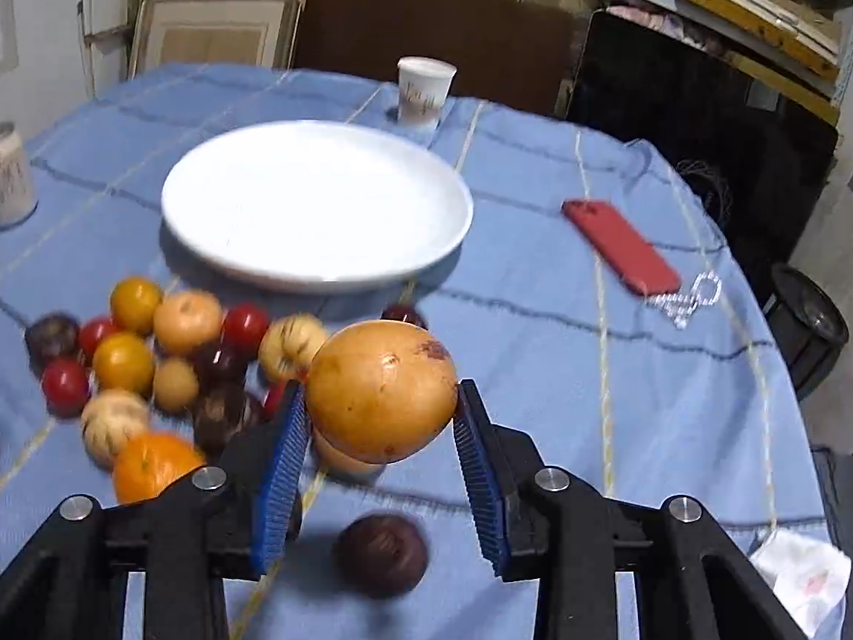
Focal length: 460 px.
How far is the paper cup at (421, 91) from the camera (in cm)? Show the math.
Real span ≈ 6.1 cm
Opposite edges: (398, 91), (448, 91)
Span in the image = 448 - 398 = 50 px
Distance = focal length · real span / span in the image = 460 · 6.1 / 50 = 56.1 cm
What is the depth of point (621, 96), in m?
1.103
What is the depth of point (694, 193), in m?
1.169
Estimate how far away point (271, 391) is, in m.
0.233
